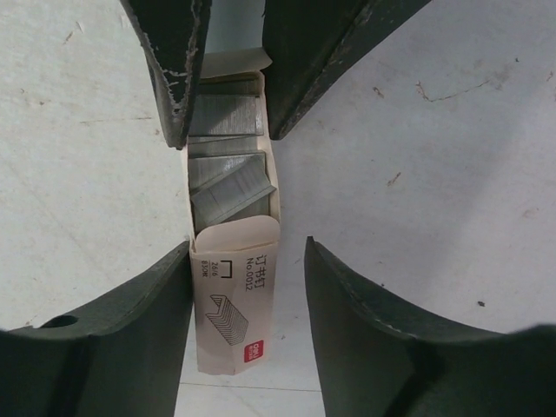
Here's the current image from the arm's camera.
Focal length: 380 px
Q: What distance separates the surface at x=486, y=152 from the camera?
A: 168 mm
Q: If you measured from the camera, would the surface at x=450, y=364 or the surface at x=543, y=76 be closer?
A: The surface at x=450, y=364
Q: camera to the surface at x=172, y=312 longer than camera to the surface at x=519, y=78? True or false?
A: False
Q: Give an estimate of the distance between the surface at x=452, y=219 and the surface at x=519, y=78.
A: 64 mm
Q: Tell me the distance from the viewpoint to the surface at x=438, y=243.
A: 181 mm
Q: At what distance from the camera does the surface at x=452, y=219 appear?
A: 177 mm
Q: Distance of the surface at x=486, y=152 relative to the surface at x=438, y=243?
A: 45 mm
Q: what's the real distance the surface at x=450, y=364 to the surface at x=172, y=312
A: 84 mm
